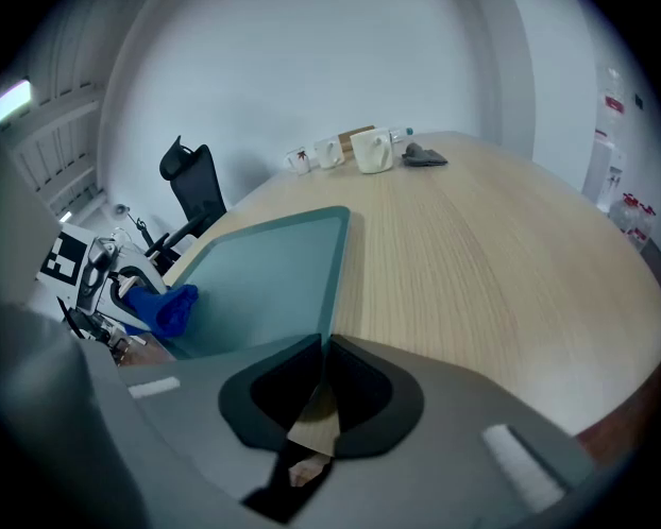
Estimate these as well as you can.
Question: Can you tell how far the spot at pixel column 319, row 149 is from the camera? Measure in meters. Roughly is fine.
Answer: 0.43 meters.

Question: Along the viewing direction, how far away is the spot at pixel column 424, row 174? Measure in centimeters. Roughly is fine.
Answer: 24 centimeters.

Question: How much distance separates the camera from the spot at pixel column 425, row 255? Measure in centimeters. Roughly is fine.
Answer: 13 centimeters.

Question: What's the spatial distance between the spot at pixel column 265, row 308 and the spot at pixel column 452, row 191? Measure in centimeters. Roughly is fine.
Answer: 28 centimeters.

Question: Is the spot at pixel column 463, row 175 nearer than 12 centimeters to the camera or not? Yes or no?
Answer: No.

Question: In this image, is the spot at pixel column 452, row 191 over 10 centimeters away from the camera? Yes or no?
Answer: Yes.

